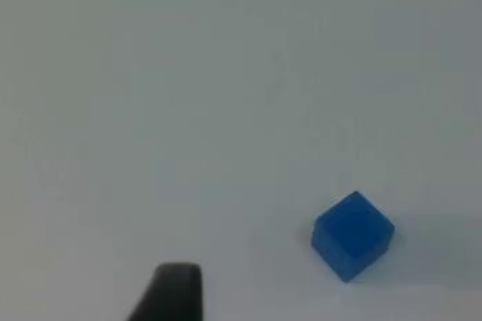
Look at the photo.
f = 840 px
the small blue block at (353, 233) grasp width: 3.7 cm
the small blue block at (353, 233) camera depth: 42.0 cm
